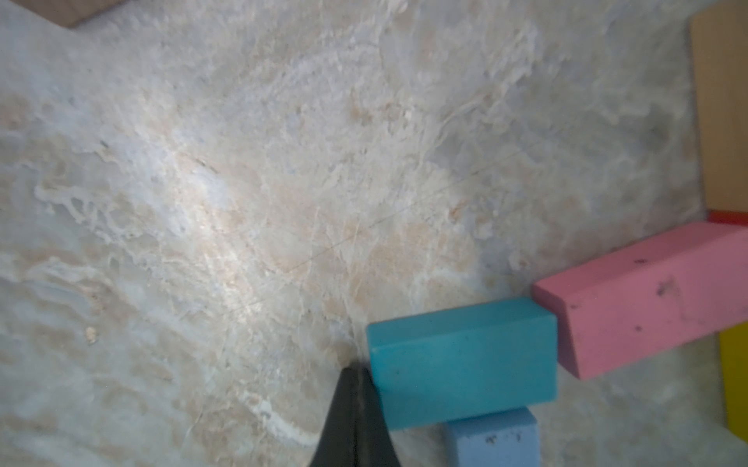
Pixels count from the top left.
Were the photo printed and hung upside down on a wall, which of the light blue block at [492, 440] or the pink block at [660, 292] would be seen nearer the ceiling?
the light blue block
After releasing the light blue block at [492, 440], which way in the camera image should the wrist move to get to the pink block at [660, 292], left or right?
right
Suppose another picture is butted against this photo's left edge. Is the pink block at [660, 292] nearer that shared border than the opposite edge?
no
